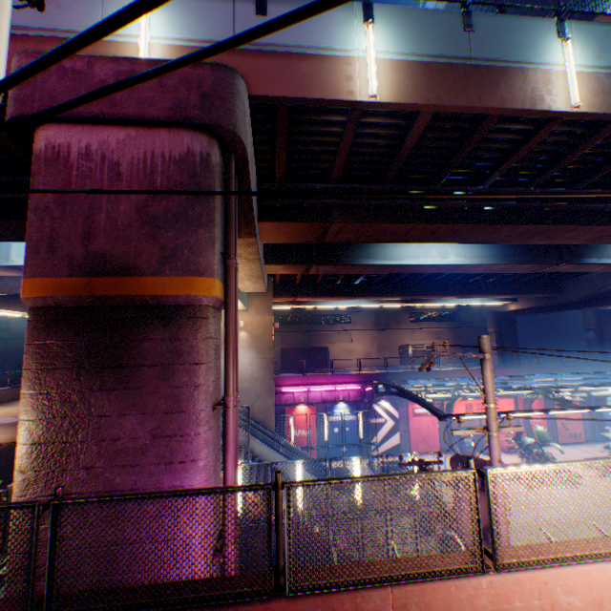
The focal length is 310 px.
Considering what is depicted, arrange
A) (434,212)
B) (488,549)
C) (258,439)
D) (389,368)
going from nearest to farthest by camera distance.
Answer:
(488,549) < (434,212) < (258,439) < (389,368)

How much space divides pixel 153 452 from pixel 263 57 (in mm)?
8348

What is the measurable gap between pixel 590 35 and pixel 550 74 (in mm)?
1704

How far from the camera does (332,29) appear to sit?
7.11 meters

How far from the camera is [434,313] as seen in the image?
51.0 metres

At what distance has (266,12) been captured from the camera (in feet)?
22.8

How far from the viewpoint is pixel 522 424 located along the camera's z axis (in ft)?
88.0

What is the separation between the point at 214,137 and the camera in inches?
232

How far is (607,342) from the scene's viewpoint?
39.8 meters

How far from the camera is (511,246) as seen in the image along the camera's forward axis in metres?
16.8

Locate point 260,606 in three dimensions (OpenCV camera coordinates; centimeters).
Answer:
(-51, 337, 342)

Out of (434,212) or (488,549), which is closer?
(488,549)

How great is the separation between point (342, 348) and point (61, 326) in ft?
146

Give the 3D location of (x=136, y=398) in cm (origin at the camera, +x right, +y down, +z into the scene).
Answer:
(-281, 155, 510)

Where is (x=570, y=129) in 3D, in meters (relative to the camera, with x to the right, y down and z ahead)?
(7.40, -4.92, 8.53)

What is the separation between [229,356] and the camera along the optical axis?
5746 mm

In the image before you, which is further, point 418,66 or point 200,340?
point 418,66

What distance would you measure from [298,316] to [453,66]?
137 feet

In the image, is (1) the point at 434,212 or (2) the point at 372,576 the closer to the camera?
(2) the point at 372,576

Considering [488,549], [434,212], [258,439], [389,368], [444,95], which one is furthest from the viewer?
[389,368]

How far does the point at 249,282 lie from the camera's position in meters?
15.3

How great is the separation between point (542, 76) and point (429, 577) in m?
10.7

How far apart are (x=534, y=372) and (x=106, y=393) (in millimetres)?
34495
